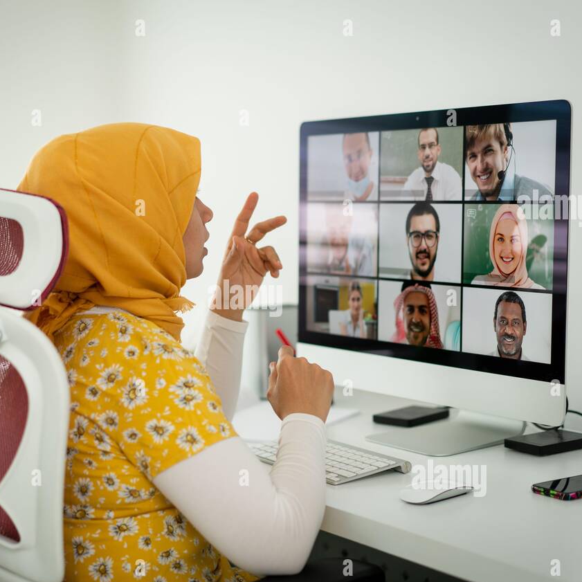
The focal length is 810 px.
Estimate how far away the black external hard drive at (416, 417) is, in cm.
156.5
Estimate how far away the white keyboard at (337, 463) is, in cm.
127.2
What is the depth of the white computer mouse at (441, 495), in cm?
112.4
